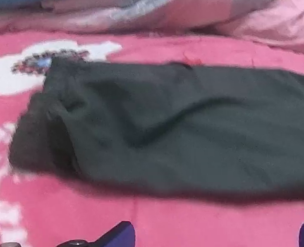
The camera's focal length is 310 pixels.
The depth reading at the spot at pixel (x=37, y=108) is 0.246 m.
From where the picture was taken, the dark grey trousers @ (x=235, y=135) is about 0.254 m away.
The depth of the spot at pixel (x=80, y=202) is 0.206 m.
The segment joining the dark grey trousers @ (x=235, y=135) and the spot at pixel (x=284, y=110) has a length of 0.115 m.
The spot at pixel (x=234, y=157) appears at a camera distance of 0.238 m.
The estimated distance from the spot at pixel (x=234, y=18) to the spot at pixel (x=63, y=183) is 0.605 m.
